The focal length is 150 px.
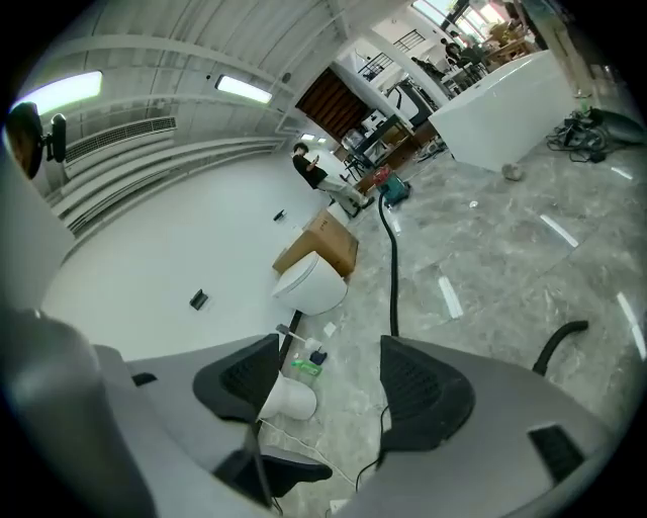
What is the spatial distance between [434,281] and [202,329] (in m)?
1.879

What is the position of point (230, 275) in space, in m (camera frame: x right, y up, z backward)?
(-1.064, -0.174, -1.561)

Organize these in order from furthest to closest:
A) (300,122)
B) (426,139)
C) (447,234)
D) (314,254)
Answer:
(300,122) > (426,139) > (314,254) > (447,234)

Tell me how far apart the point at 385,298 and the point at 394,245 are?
0.515 m

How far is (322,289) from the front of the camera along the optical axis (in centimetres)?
133.0

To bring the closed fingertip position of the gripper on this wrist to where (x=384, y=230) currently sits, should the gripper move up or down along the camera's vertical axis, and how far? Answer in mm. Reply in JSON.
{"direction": "up", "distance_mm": 389}

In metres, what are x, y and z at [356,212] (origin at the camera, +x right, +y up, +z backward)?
(0.615, 0.938, -2.923)

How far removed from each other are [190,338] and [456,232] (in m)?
2.270

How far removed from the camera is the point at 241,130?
89.97 inches

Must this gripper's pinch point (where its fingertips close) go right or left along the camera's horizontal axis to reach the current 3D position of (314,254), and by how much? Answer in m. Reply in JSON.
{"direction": "left", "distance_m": 0.084}

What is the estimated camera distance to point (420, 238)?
109.8 cm

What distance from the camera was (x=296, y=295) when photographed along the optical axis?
53.32 inches

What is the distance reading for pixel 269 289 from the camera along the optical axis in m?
1.798

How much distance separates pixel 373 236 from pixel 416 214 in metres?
0.548

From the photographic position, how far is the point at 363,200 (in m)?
2.658

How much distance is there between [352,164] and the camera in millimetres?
3617

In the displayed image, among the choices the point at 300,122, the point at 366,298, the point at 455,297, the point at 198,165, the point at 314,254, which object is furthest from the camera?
the point at 300,122

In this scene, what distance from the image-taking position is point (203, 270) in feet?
4.524

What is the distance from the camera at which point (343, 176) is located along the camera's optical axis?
6.754m

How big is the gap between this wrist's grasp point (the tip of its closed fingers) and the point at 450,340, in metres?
0.760

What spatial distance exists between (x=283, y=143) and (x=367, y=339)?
16.343 ft

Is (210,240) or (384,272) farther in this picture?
(210,240)

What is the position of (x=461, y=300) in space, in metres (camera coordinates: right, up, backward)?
(0.660, -0.198, -0.583)

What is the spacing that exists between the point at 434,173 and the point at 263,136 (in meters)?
3.701

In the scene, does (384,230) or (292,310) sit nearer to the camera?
(384,230)

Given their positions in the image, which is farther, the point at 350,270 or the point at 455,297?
the point at 350,270

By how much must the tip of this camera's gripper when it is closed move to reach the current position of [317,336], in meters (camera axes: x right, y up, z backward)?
(-0.061, -0.652, -1.220)
